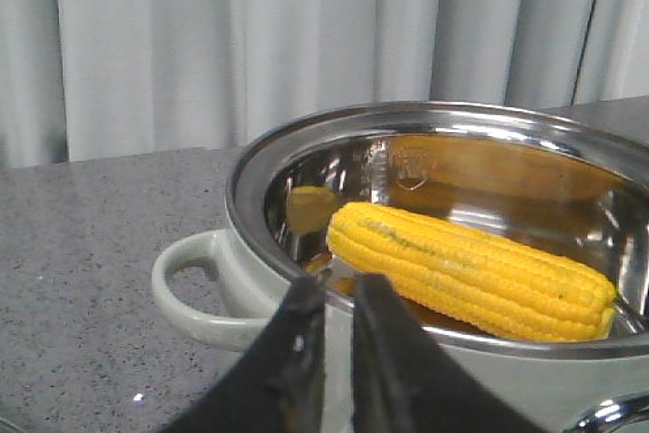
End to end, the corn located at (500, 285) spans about 15.4 cm.
